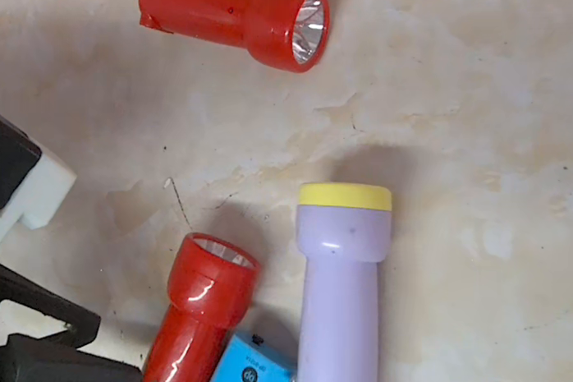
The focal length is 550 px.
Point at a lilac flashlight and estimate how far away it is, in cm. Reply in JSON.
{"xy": [343, 211], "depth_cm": 25.9}
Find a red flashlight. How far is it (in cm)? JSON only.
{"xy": [212, 279], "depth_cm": 28.9}
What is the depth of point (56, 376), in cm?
24.1
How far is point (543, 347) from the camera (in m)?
0.247
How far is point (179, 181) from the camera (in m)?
0.349
